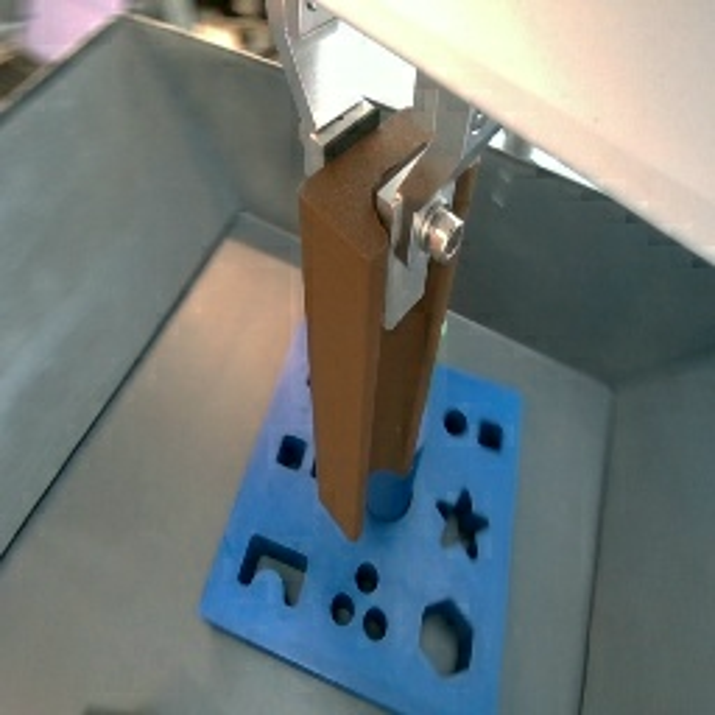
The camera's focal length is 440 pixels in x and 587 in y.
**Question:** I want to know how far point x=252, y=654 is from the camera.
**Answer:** 0.367m

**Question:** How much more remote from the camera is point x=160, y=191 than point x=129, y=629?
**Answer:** 0.144m

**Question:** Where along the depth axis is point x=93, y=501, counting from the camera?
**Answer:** 0.419m

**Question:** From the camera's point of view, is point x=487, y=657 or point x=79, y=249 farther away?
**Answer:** point x=79, y=249

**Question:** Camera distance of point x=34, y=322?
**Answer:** 0.424m

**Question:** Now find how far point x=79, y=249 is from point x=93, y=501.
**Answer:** 0.196m

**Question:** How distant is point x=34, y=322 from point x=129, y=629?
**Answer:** 0.240m

